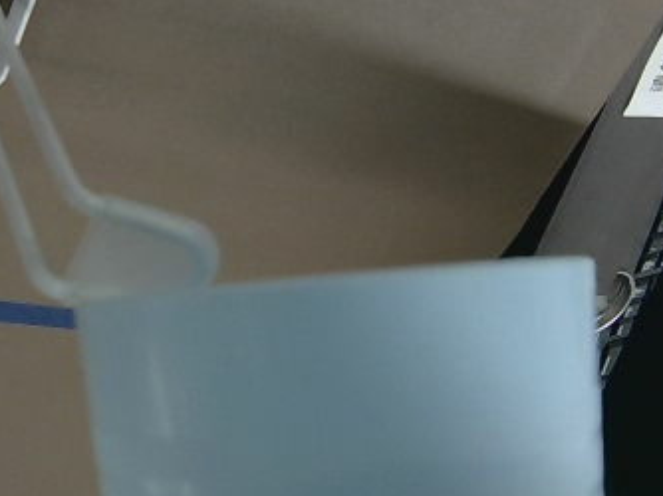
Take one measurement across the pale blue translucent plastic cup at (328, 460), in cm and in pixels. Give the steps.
Real size ≈ 6.4 cm
Opposite edges: (96, 460), (600, 460)
Apparent size = 600 - 96 = 504 px
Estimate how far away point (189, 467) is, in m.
0.103
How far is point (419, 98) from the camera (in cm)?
37.2
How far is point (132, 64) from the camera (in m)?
0.310
